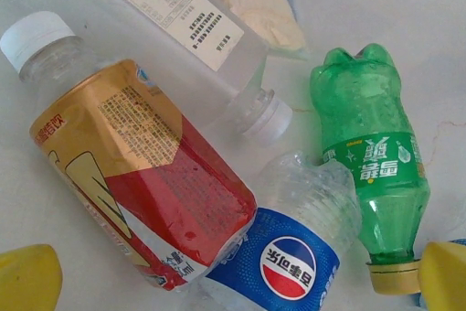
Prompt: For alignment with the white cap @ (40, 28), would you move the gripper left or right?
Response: Left.

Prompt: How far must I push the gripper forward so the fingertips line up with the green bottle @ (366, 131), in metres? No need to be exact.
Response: Roughly 0.13 m.

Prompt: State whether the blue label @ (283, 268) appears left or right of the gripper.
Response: Right.

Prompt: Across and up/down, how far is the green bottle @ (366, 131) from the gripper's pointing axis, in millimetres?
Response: Right 80 mm; down 25 mm.

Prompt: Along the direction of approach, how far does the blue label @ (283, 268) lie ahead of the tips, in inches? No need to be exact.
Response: Roughly 2 in.

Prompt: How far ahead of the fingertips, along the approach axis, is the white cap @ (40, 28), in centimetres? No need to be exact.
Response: Roughly 9 cm.

